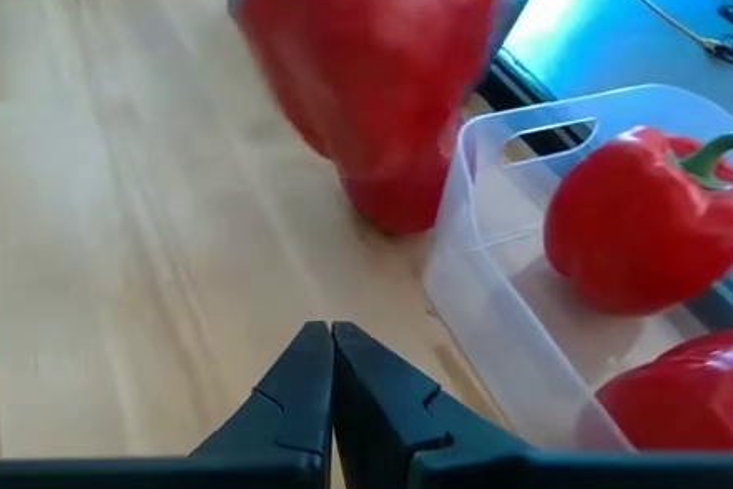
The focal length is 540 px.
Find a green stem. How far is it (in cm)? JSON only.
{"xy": [700, 162], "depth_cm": 20.8}
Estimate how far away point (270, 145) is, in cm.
31.9
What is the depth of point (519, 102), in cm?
34.6
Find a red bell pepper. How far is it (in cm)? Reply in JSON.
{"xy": [660, 218], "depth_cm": 20.5}
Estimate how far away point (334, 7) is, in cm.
12.3
